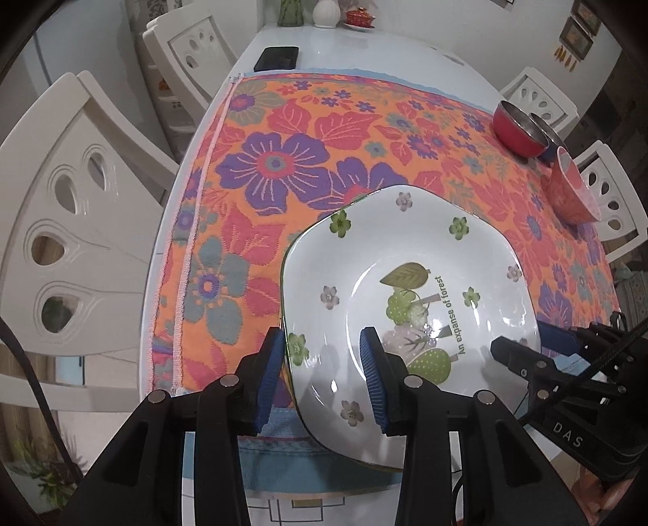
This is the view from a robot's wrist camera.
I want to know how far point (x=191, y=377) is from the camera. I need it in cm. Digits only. 14.3
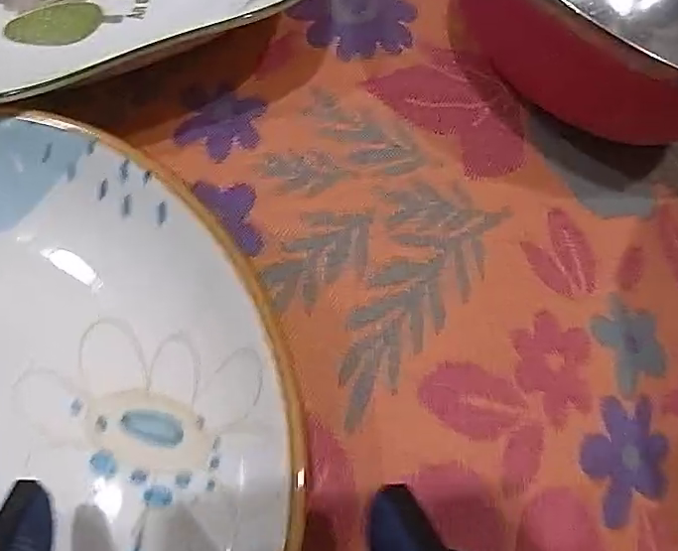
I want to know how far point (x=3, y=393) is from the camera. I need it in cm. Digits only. 13.9
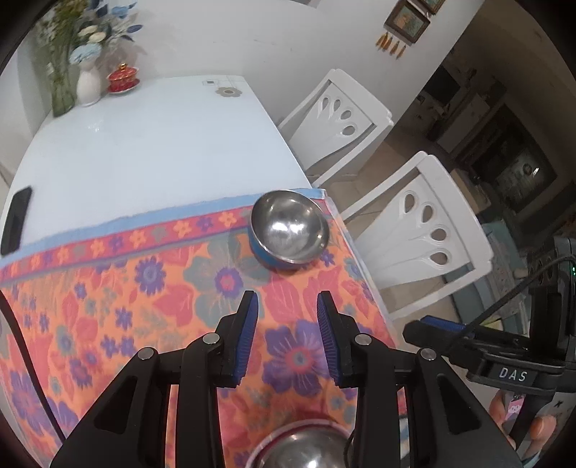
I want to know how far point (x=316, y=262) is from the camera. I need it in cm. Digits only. 36.6
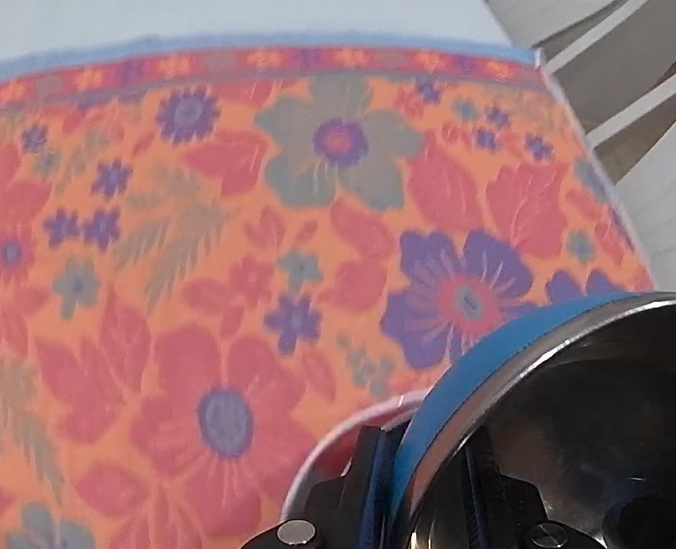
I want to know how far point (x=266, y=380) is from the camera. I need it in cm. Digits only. 25.6
